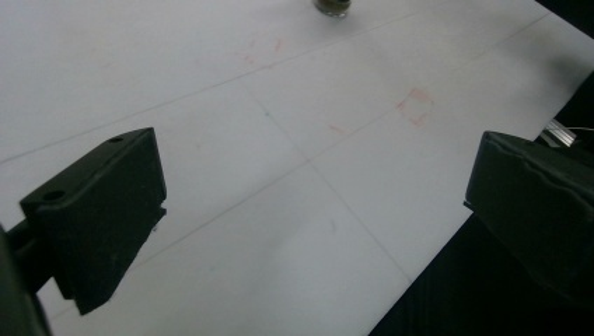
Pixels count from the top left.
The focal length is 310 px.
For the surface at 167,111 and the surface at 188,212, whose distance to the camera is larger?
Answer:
It's the surface at 167,111.
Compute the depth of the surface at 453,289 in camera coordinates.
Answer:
Depth: 8.0 in.
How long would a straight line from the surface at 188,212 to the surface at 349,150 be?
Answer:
roughly 5.0 in
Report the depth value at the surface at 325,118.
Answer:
It's about 9.9 in away.
